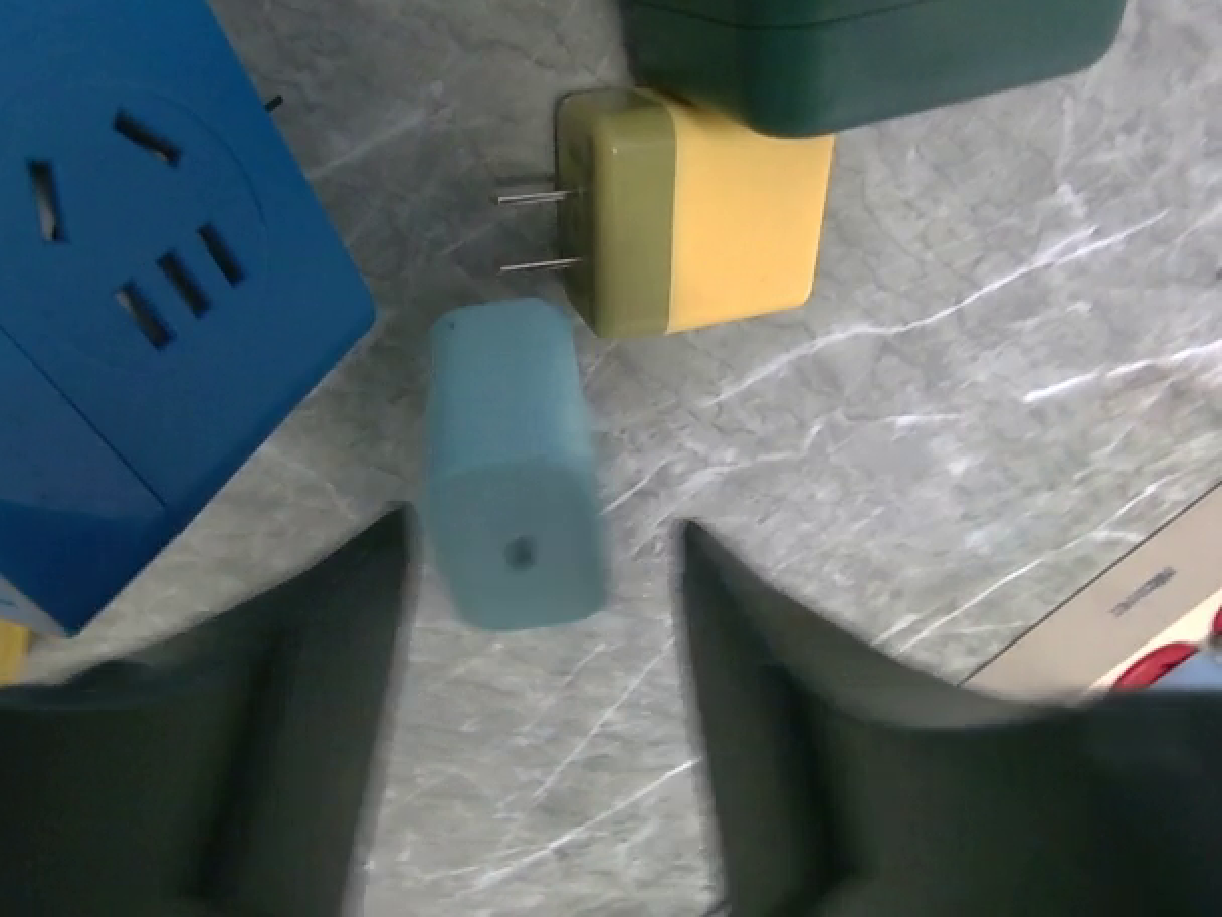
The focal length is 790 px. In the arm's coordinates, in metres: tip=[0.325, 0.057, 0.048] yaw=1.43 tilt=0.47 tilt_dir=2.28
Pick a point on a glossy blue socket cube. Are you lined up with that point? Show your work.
Glossy blue socket cube: at (117, 254)
Spot straight below the gripper: (544, 533)
Gap right in the picture ≈ -0.053 m
Gap up in the picture ≈ 0.065 m
Picture right, in the arm's axes = (cos(yaw), sin(yaw)) = (cos(1.43), sin(1.43)) = (0.140, 0.990)
Picture up, in the arm's axes = (-sin(yaw), cos(yaw)) = (-0.990, 0.140)
Move = gap right · picture right + gap up · picture up = -0.053 · (0.140, 0.990) + 0.065 · (-0.990, 0.140) = (-0.072, -0.043) m
Target = tip + move = (0.325, 0.057) + (-0.072, -0.043) = (0.253, 0.014) m
Length of the move = √((-0.072)² + (-0.043)²) = 0.084 m
Lined up (within 0.02 m)? 0.084 ≥ 0.02, so no
